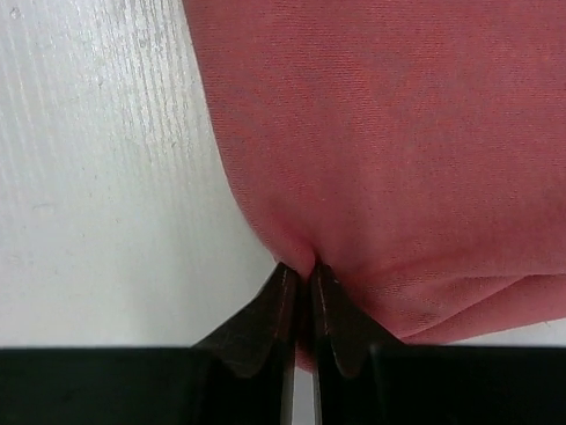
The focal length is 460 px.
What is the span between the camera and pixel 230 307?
15.8 centimetres

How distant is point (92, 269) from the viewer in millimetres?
157

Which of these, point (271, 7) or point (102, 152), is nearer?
point (271, 7)

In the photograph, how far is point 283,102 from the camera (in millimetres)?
132

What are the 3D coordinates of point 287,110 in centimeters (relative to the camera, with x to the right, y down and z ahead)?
(0.1, -3.0, 13.3)

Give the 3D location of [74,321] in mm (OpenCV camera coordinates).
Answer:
(-72, 38, 161)

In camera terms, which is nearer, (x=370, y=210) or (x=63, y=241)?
(x=370, y=210)

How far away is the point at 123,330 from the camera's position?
0.161 metres

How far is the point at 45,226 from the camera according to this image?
15.5 centimetres

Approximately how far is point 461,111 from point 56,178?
0.129 m

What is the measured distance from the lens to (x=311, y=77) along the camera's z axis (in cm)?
12.9

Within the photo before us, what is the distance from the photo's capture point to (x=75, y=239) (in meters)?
0.155

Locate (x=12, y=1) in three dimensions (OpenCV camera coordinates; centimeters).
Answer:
(-8.3, -6.4, 14.0)

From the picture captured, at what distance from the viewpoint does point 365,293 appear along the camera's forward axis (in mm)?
142

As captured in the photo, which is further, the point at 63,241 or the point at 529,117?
the point at 63,241

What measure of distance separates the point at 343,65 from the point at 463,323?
0.302 feet

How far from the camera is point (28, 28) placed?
0.466 feet

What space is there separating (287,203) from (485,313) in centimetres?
7.6

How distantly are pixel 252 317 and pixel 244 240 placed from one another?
5.9 cm

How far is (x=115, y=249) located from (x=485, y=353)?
14.2cm
